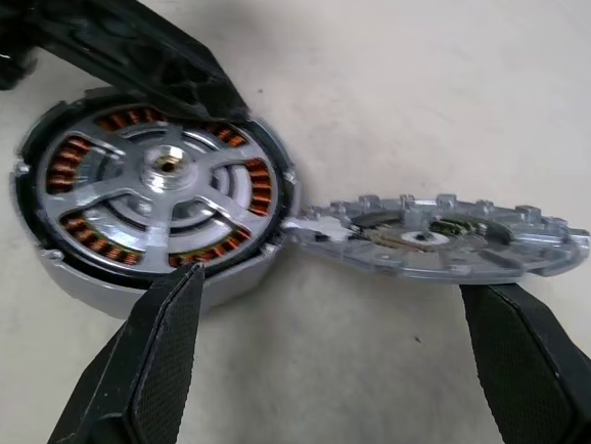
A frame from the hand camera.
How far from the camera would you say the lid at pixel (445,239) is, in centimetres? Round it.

12 centimetres.

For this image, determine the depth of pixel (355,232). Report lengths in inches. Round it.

5 inches.

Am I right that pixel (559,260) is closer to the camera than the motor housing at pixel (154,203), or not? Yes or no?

Yes.

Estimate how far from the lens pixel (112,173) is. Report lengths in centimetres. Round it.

13 centimetres.

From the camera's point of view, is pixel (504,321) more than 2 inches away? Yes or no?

Yes.

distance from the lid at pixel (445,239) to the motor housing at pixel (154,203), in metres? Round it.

0.09 metres.

